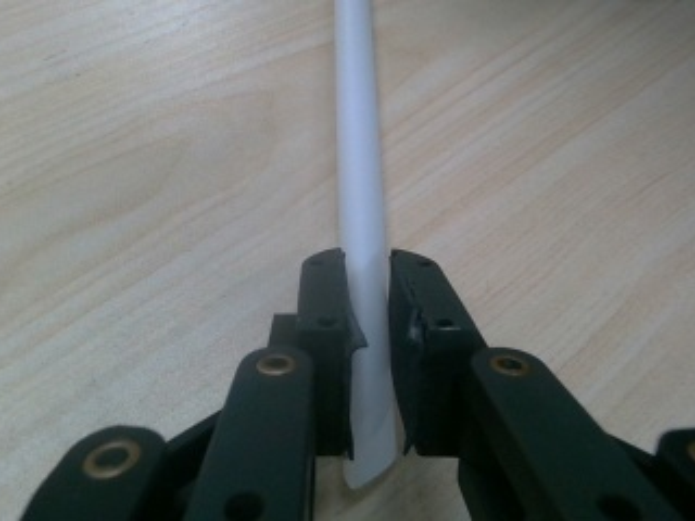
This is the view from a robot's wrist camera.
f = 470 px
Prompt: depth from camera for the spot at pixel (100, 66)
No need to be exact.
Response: 0.14 metres.

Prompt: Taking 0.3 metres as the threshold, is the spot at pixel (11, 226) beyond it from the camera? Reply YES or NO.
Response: NO.

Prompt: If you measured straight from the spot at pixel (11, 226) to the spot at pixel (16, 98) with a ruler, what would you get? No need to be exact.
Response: 0.04 metres.

